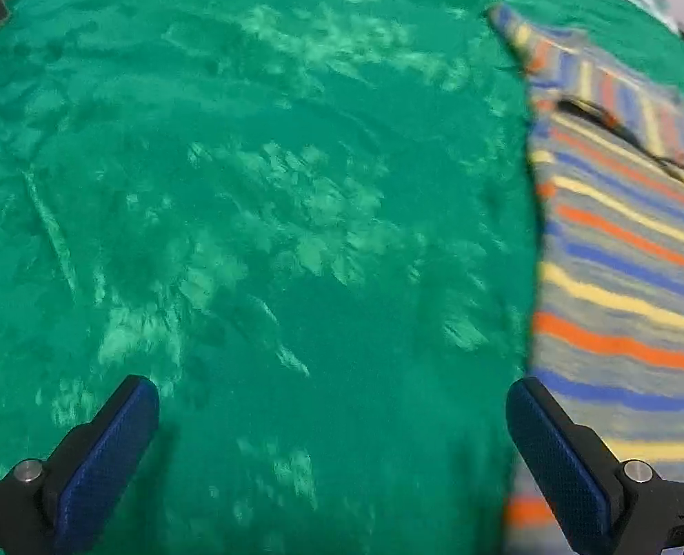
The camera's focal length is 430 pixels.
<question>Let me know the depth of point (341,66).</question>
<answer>0.251 m.</answer>
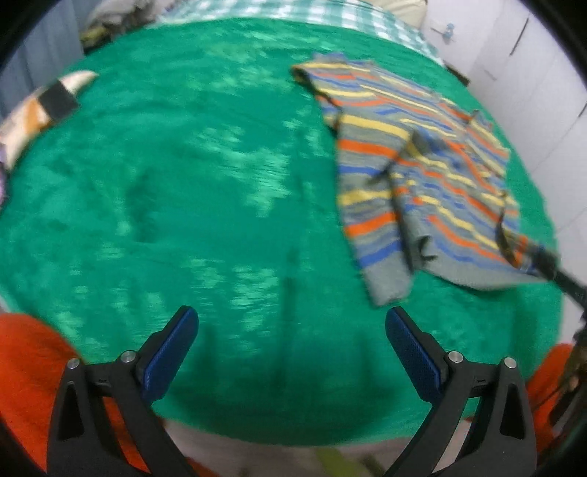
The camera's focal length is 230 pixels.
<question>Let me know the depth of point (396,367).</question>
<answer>0.147 m.</answer>
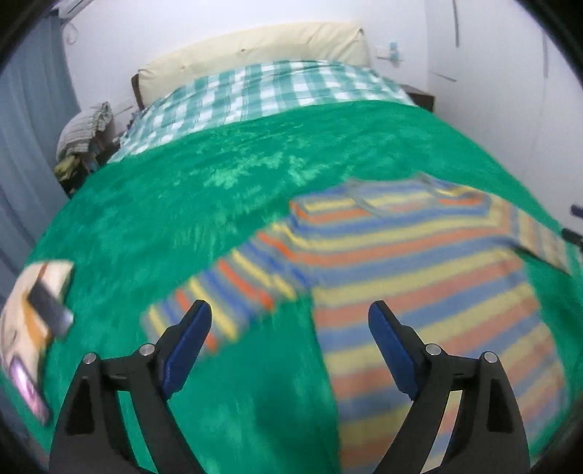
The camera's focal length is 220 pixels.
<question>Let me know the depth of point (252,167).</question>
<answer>0.509 m.</answer>
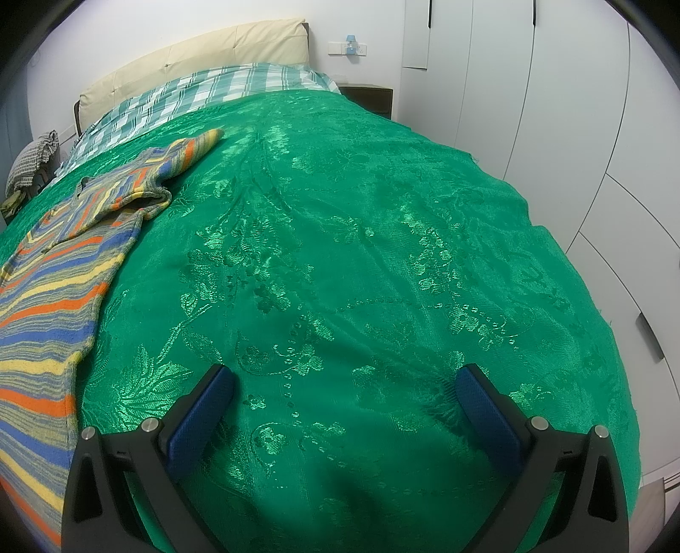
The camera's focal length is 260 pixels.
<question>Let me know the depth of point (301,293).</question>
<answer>0.118 m.</answer>
